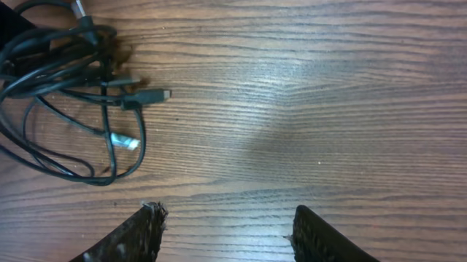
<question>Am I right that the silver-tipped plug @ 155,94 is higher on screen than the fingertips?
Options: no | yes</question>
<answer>yes</answer>
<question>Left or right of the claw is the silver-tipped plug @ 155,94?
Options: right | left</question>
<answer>left</answer>
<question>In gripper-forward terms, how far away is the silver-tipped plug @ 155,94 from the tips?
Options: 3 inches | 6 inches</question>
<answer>6 inches</answer>
